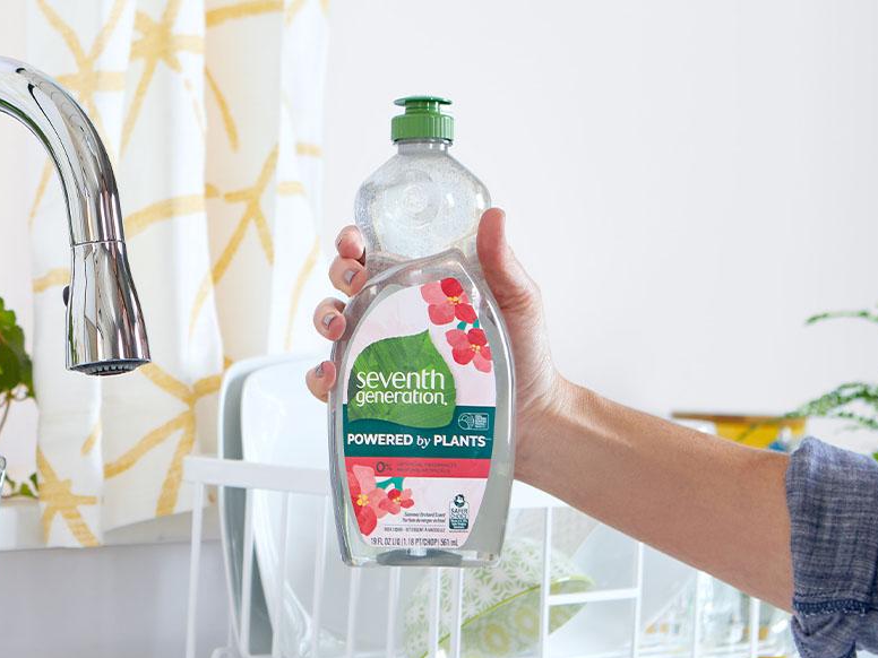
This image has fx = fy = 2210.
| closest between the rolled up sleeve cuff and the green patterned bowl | rolled up sleeve cuff |
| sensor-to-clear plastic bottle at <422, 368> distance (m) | 1.18 |
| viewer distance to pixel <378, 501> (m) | 1.18 |
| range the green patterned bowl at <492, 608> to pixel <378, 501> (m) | 0.34 |
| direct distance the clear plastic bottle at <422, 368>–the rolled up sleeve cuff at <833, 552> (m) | 0.24 |
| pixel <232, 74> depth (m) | 1.71 |
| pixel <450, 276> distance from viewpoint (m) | 1.20 |
